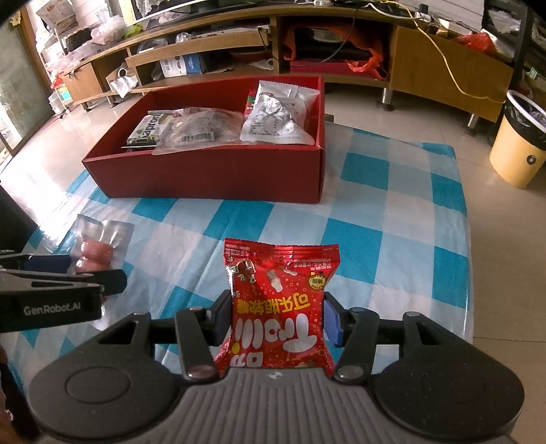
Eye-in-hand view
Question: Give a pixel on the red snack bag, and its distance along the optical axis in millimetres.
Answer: x=278, y=307, 130 mm

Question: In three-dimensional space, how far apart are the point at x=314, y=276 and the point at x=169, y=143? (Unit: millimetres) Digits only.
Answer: 183

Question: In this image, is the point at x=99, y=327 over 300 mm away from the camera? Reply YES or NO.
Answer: NO

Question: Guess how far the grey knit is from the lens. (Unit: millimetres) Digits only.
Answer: Not in this picture

